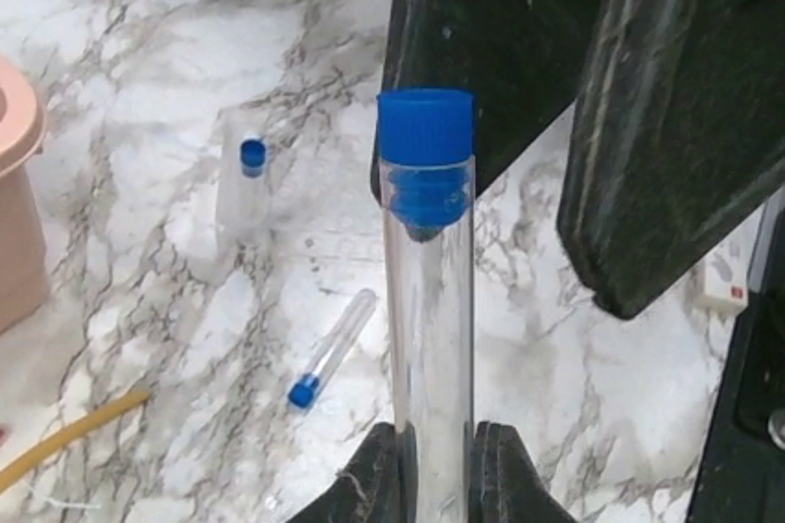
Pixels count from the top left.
How far does the hand need to go straight ahead to be even with the blue cap at (428, 113)? I need it in m. Reply in plain English.
=> The approach depth from the fingertips to the blue cap at (428, 113) is about 0.010 m.
gripper axis vs the blue cap at (428, 113): inside 0.03 m? Return a boolean.
=> False
